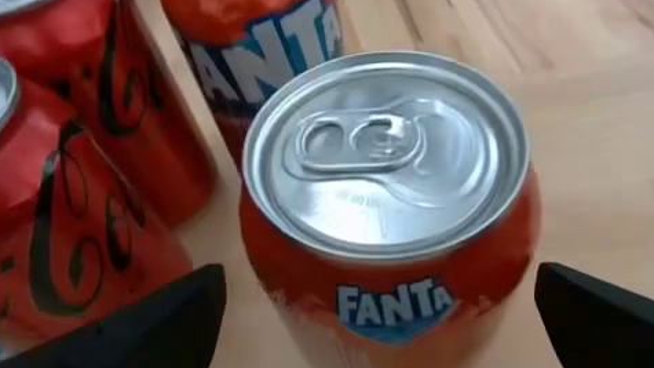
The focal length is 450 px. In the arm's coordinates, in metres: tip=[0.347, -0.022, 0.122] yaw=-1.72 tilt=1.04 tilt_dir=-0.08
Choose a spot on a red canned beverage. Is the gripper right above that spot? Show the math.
Red canned beverage: at (36, 7)
Where the gripper would land: (386, 279)
Offset right in the picture ≈ -0.104 m
Offset up in the picture ≈ 0.082 m
Picture right, in the arm's axes = (cos(yaw), sin(yaw)) = (cos(-1.72), sin(-1.72)) = (-0.149, -0.989)
Picture up, in the arm's axes = (-sin(yaw), cos(yaw)) = (0.989, -0.149)
Move = offset right × picture right + offset up × picture up = -0.104 × (-0.149, -0.989) + 0.082 × (0.989, -0.149) = (0.097, 0.091) m
New position = tip + move = (0.347, -0.022) + (0.097, 0.091) = (0.444, 0.069) m
Distance to move = √(0.097² + 0.091²) = 0.133 m
Lined up (within 0.02 m)? 0.133 ≥ 0.02, so no
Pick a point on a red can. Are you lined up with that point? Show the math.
Red can: at (39, 246)
Where the gripper would land: (386, 279)
Offset right in the picture ≈ -0.088 m
Offset up in the picture ≈ 0.009 m
Picture right, in the arm's axes = (cos(yaw), sin(yaw)) = (cos(-1.72), sin(-1.72)) = (-0.149, -0.989)
Picture up, in the arm's axes = (-sin(yaw), cos(yaw)) = (0.989, -0.149)
Move = offset right × picture right + offset up × picture up = -0.088 × (-0.149, -0.989) + 0.009 × (0.989, -0.149) = (0.022, 0.086) m
New position = tip + move = (0.347, -0.022) + (0.022, 0.086) = (0.369, 0.064) m
Distance to move = √(0.022² + 0.086²) = 0.089 m
Lined up (within 0.02 m)? 0.089 ≥ 0.02, so no
